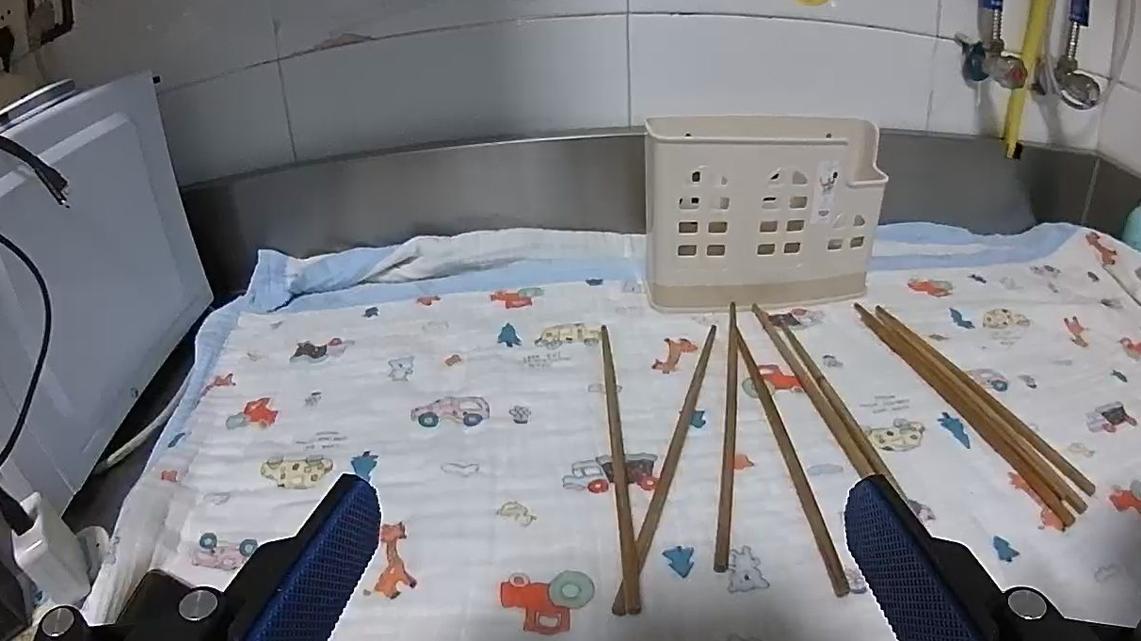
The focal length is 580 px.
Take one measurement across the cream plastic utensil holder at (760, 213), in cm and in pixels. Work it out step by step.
True span ≈ 15.6 cm
Opposite edges: (765, 116), (767, 305)
Span in the image = sqrt((767 - 765)^2 + (305 - 116)^2) = 189 px
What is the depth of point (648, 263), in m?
0.476
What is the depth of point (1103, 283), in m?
0.484
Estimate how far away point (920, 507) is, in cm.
28.3
